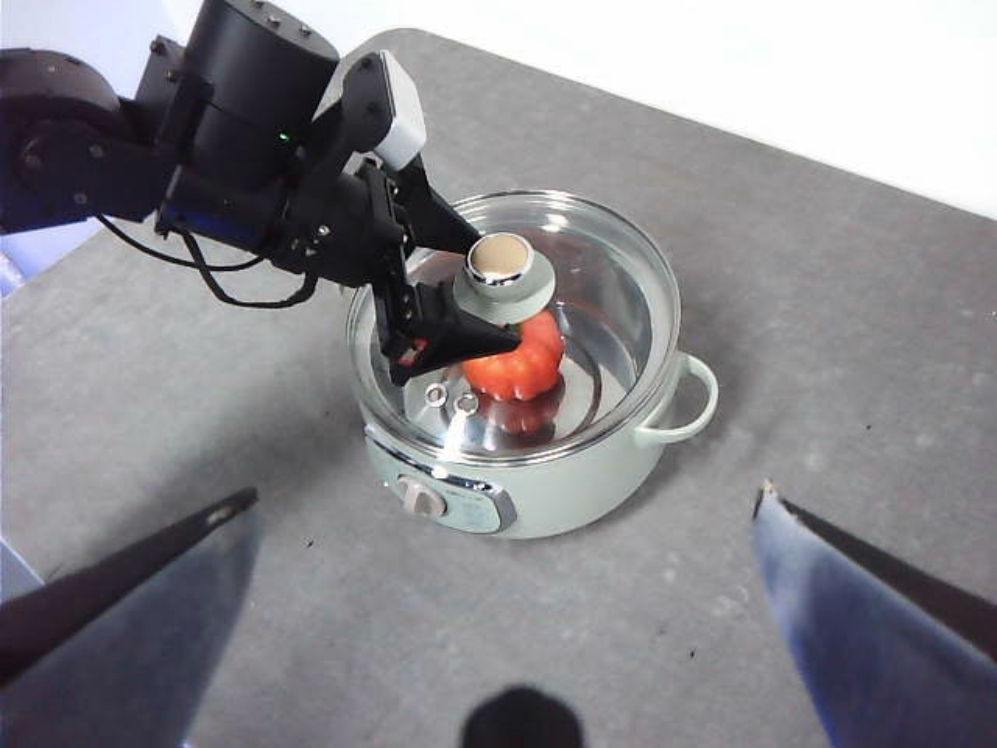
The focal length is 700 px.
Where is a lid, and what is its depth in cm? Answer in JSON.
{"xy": [614, 304], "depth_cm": 56.6}
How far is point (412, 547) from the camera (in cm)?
55.0
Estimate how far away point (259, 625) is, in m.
0.53
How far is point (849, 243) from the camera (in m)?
0.69
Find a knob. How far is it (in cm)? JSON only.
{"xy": [421, 499], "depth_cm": 47.2}
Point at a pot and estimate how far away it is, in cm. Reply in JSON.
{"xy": [535, 468], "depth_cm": 43.7}
